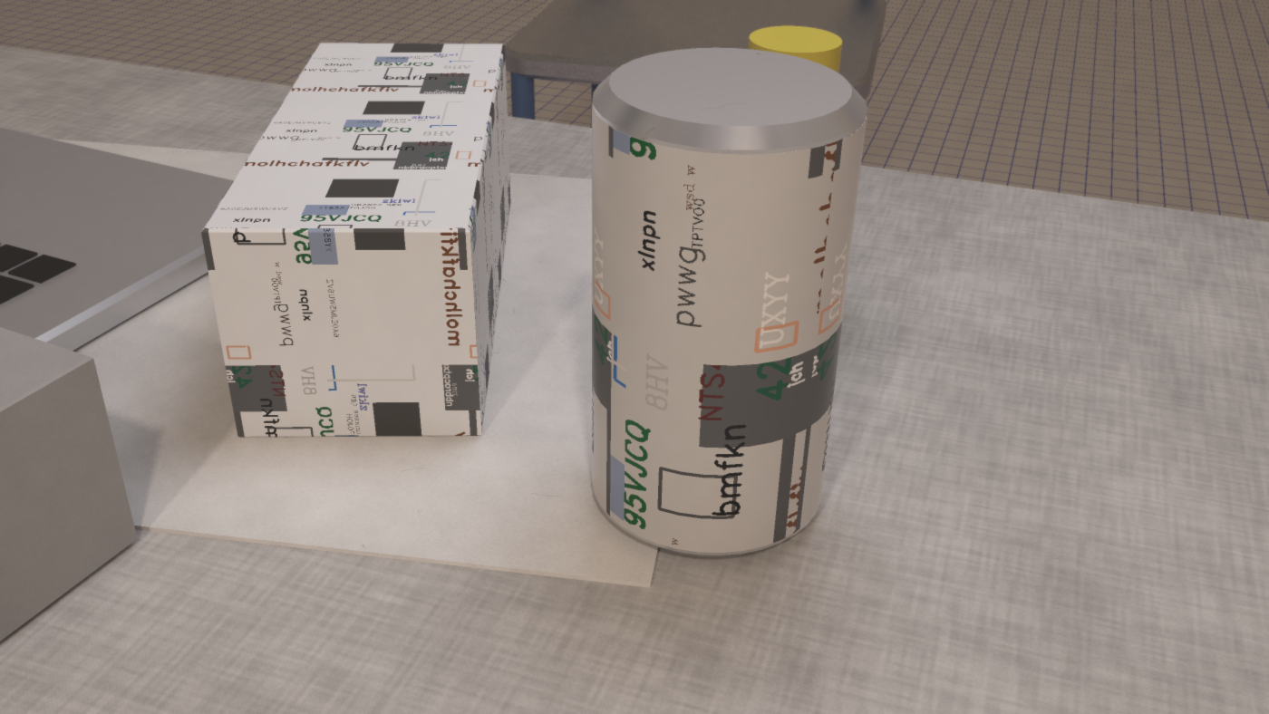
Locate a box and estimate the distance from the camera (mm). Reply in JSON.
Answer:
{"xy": [367, 246], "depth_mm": 344}

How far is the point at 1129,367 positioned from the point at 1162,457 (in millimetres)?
54

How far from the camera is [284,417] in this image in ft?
1.220

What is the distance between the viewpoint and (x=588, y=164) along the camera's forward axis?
22.61 inches

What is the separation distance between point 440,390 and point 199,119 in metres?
0.323

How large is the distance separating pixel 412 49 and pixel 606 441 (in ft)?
0.750

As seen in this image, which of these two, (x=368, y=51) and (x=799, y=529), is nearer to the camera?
(x=799, y=529)

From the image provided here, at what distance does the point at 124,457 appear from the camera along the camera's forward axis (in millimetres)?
366

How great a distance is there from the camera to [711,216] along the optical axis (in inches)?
10.86

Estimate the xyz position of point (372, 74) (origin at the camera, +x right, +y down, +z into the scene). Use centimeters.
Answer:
(-9.8, -10.5, 45.7)

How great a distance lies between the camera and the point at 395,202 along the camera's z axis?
0.357 m

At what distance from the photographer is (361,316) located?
0.355 m

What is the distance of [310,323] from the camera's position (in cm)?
35.6

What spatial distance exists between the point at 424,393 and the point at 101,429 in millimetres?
93

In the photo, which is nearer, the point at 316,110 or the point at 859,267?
the point at 316,110

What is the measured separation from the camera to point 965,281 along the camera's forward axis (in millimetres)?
478

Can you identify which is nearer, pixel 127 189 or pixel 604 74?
pixel 127 189

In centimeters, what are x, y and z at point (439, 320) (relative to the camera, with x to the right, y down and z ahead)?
(-5.7, -1.1, 35.7)
